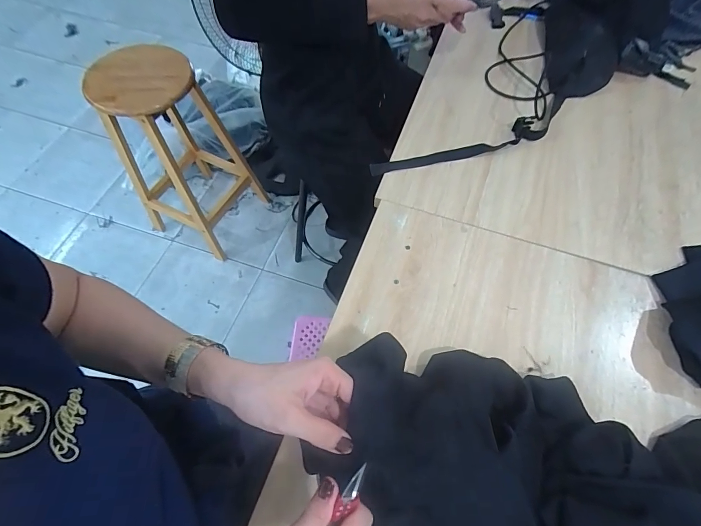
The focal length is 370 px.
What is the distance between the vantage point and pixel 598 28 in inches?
30.92

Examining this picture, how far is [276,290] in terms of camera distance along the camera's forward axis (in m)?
1.413

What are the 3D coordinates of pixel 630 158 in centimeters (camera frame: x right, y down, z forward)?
(52.6, -19.4, 67.0)

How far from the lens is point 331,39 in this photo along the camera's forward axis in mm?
767

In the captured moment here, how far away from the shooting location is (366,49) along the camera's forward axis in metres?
0.778

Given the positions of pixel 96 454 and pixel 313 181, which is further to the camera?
pixel 313 181

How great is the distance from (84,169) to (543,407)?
1.899 metres

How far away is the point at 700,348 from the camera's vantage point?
47.7 cm

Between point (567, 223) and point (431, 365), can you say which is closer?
point (431, 365)

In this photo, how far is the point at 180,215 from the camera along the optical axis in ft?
4.408

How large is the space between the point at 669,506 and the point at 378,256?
44.6 cm

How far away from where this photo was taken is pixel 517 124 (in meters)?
0.701

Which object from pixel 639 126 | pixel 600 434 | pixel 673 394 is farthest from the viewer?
pixel 639 126

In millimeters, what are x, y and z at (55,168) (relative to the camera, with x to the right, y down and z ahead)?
(-1222, -387, 1621)

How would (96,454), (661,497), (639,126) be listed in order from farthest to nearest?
1. (639,126)
2. (661,497)
3. (96,454)

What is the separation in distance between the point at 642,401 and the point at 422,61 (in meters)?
1.103

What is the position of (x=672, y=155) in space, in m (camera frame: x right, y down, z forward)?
(0.607, -0.202, 0.669)

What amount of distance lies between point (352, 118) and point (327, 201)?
222 mm

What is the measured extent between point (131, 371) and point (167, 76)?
3.244 feet

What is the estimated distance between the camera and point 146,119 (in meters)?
0.988

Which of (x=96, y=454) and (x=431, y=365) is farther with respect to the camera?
(x=431, y=365)

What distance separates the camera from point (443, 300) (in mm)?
549

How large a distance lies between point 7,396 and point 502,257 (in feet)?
1.895
